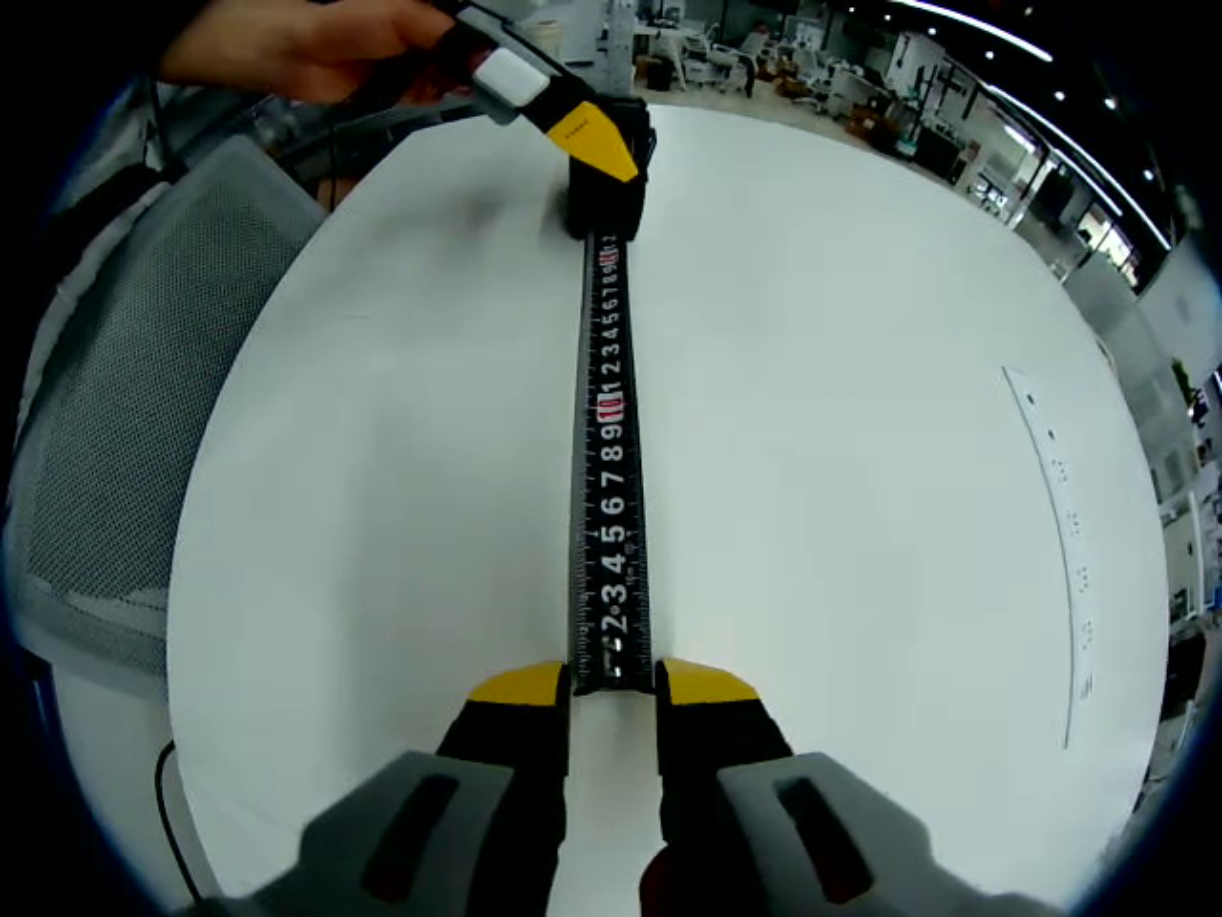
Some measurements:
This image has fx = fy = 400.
need width of the tape measure 2.3 cm
